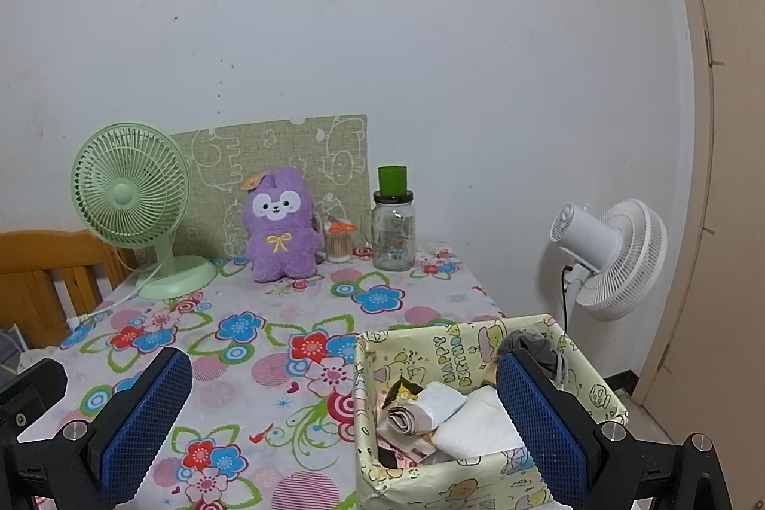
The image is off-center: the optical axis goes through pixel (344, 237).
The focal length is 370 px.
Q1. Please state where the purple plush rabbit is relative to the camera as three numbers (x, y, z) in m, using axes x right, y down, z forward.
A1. -0.104, -0.006, 0.654

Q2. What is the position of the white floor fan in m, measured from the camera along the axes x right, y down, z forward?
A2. 0.592, 0.004, 0.626

